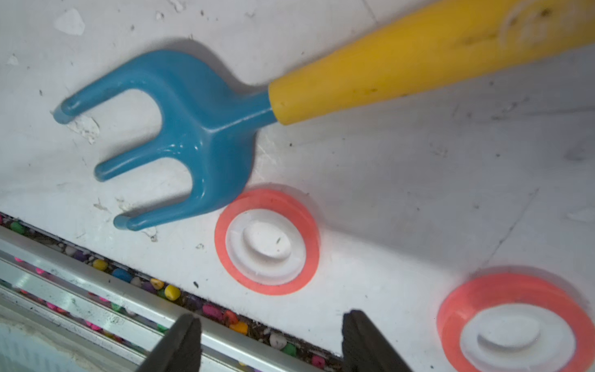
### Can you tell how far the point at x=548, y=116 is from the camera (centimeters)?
10.2

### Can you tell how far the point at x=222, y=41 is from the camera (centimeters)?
10.8

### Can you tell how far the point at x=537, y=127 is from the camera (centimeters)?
10.4

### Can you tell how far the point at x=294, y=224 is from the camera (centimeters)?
12.6

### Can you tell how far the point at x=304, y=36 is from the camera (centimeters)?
10.3

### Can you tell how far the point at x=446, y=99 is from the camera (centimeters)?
10.5

